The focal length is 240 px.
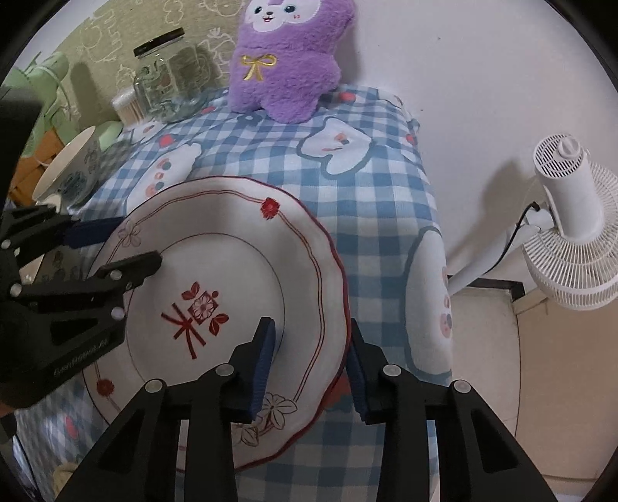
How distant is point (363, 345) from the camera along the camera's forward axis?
9.3 centimetres

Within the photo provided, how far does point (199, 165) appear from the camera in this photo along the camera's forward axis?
0.201m

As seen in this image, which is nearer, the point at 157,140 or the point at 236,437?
the point at 236,437

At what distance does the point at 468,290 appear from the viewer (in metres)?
0.879

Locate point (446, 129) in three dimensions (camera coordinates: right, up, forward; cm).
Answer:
(24.0, 23.4, 31.0)

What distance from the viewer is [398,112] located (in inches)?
9.44

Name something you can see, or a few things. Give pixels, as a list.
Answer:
- white fan (571, 224)

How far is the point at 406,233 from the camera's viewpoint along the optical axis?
0.502 ft

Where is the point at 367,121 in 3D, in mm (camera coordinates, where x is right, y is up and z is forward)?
(66, 158, 221)

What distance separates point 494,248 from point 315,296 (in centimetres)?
42.2

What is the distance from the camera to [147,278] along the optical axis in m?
0.141

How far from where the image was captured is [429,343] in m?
0.123

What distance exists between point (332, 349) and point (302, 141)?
0.616ft

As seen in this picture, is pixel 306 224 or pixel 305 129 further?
pixel 305 129

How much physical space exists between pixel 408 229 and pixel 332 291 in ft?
0.271

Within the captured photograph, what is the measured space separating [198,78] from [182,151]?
0.138 m

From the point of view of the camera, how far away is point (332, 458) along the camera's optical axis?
0.320ft

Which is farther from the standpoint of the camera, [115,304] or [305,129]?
[305,129]
